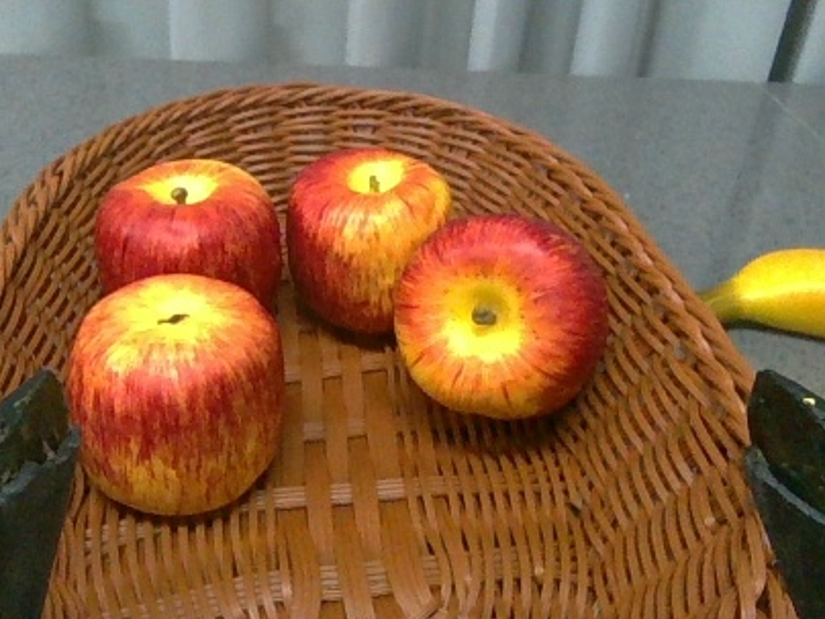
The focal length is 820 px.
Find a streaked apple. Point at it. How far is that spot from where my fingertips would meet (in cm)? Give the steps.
Where the fingertips would meet: at (391, 385), depth ≈ 10.2 cm
Streaked apple: at (499, 303), depth ≈ 26.1 cm
Forward = object depth − fingertip depth = 26.1 − 10.2 = 15.9 cm
Right of the fingertips ≈ 4.8 cm
Down from the fingertips ≈ 0.8 cm
Straight-line distance = √(forward² + right² + down²) = √(15.9² + 4.8² + 0.8²) = 16.6 cm
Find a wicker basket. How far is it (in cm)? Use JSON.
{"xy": [417, 546], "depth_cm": 25.2}
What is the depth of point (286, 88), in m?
0.425
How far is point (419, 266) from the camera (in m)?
0.272
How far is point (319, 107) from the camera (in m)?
0.422
